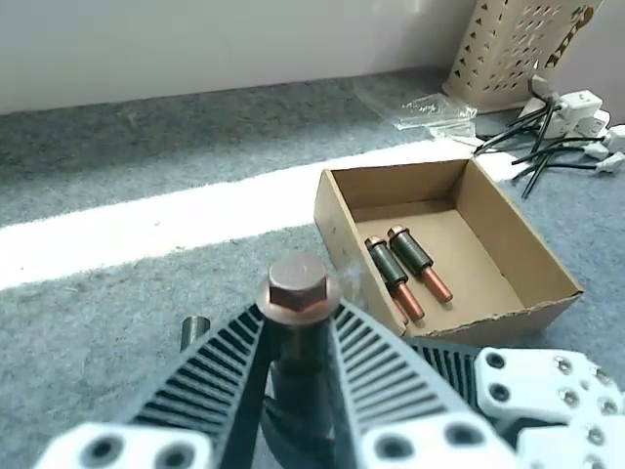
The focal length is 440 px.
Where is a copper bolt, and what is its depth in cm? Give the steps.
Location: (402, 292)
Opposite edges: (396, 285), (420, 320)
Apparent span = √((420 - 396)² + (320 - 285)²) = 42 px
Real span ≈ 3.1 cm
Distance from the camera = focal length · real span / apparent span = 440 · 3.1 / 42 = 32.5 cm
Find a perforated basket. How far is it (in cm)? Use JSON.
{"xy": [513, 36], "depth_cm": 49.8}
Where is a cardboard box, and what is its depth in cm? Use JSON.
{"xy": [511, 287], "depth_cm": 37.2}
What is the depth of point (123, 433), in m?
0.073
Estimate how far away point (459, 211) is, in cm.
42.4
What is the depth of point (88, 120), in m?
0.423
